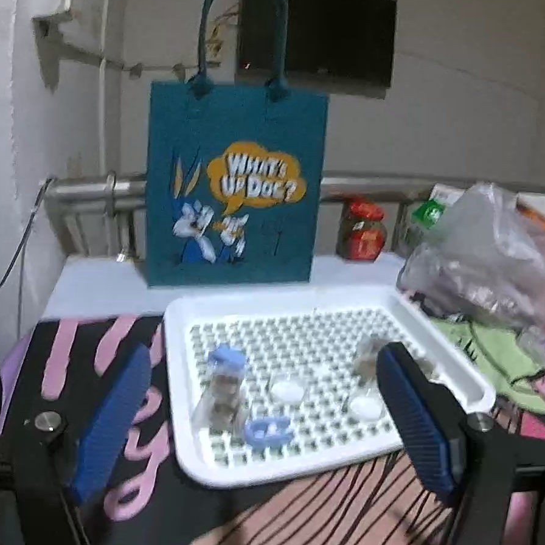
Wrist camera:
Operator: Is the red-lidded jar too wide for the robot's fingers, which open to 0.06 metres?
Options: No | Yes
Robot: Yes
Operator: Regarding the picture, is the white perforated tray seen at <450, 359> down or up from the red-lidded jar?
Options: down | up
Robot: down
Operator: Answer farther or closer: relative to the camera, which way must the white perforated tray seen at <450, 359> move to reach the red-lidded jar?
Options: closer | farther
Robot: farther
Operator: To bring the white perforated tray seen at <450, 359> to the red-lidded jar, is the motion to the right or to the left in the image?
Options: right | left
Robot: left
